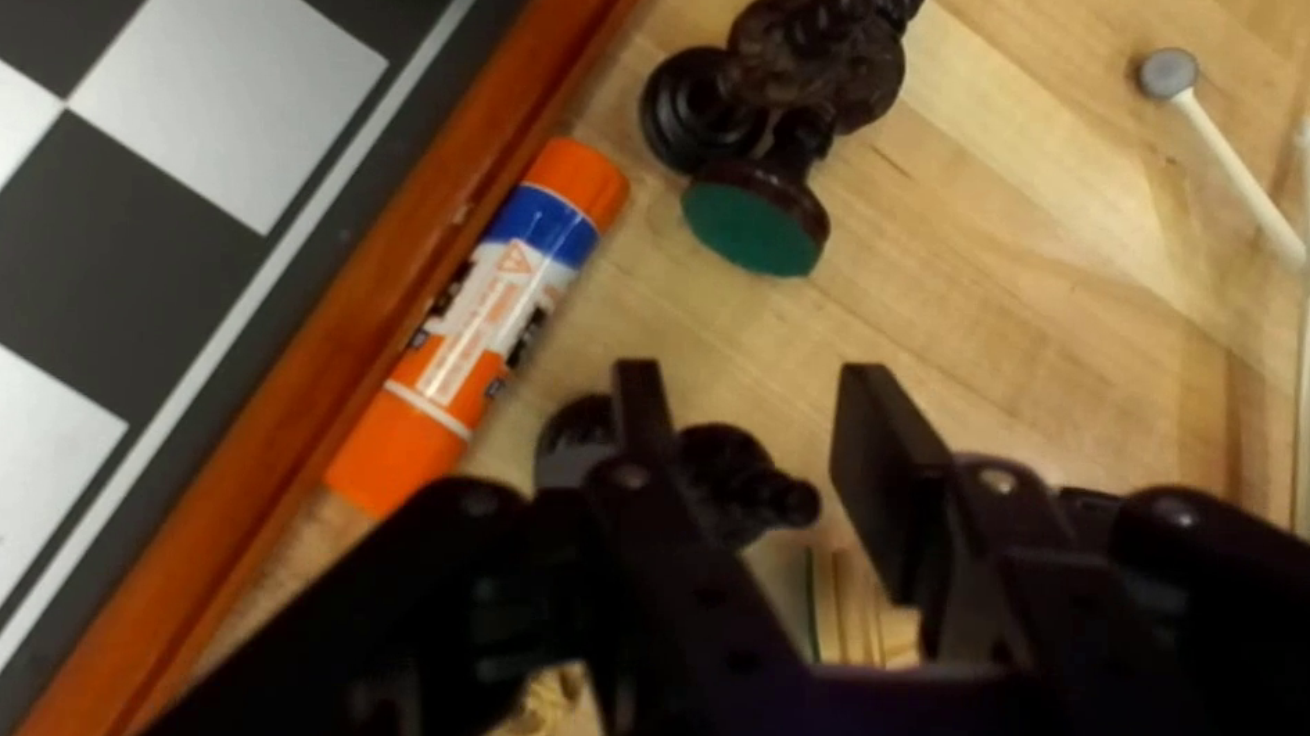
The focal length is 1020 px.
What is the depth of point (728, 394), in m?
0.22
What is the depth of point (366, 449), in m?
0.18
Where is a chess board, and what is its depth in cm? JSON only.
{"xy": [67, 100], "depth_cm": 17.5}
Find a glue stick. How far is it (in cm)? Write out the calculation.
Location: (503, 290)
Endpoints: (363, 509), (594, 150)
Size in the image = sqrt((594 - 363)^2 + (509 - 150)^2) = 427 px
Physical size: about 8.1 cm
Depth = focal length * physical size / size in the image = 1020 * 8.1 / 427 = 19.3 cm
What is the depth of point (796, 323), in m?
0.23
